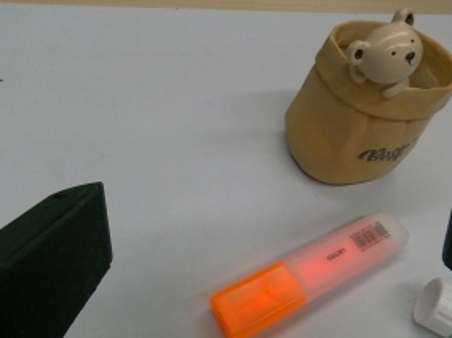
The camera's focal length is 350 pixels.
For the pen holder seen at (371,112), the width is 9.7 centimeters.
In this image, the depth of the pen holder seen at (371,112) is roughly 17.7 centimeters.
